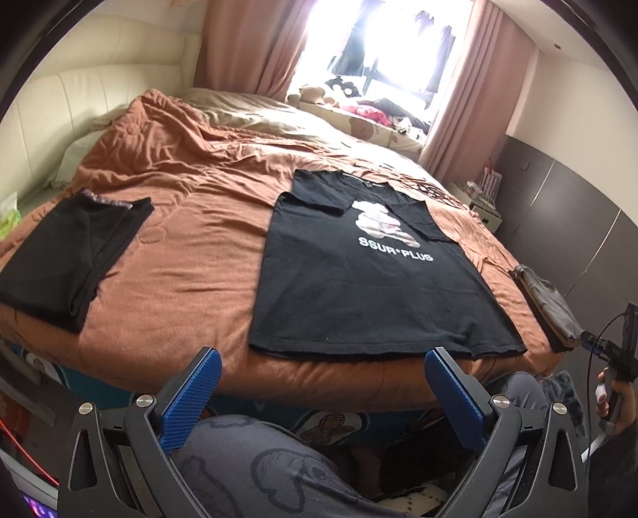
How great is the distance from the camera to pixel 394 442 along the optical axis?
1.631 ft

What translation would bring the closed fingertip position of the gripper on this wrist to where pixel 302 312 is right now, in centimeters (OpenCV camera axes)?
(-2.4, 1.4, 19.4)

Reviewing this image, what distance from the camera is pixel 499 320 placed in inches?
17.76

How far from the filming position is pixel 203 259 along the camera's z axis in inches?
14.11

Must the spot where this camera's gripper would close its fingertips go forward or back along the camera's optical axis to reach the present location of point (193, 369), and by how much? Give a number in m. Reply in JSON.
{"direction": "back", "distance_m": 0.044}

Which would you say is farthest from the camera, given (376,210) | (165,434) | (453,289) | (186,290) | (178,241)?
(376,210)

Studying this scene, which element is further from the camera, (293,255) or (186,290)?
(293,255)

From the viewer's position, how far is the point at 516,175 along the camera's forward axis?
4.761 ft

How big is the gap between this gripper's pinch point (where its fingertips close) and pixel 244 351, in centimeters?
16.5

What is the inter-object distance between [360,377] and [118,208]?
51.7 cm

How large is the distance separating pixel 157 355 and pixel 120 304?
99 millimetres

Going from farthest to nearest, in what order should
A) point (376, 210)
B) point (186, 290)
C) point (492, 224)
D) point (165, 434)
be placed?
point (492, 224), point (376, 210), point (186, 290), point (165, 434)

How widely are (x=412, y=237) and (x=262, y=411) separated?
0.560 metres

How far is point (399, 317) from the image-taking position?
373 millimetres

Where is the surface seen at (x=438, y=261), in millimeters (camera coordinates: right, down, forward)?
(292, -36, 563)

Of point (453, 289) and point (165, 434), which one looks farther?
point (453, 289)

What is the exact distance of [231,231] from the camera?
0.425 m

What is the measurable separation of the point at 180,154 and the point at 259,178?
0.881 feet

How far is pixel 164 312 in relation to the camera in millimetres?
261

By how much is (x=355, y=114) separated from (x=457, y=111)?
0.821 m

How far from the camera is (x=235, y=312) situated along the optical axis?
0.299 meters

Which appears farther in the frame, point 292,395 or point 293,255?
point 293,255

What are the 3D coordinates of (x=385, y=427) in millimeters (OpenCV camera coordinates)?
(137, 323, 438)

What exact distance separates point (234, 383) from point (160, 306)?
5.47 inches

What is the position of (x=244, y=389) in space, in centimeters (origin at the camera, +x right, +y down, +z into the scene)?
(-8.6, 12.7, 24.4)

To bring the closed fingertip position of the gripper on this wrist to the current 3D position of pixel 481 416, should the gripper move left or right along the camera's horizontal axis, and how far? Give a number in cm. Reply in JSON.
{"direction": "right", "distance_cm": 5.5}

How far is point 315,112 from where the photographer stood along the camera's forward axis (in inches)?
58.50
